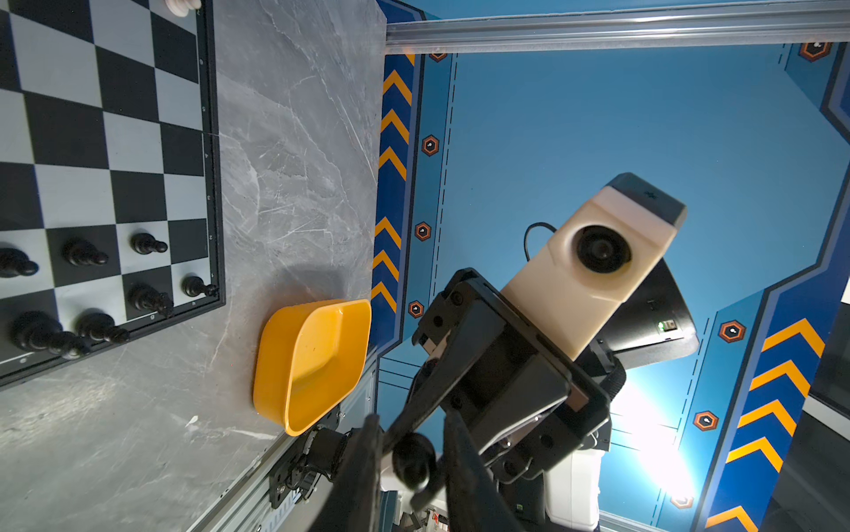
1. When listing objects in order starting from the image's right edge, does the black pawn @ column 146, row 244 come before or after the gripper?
after
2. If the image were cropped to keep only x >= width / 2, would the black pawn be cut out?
yes
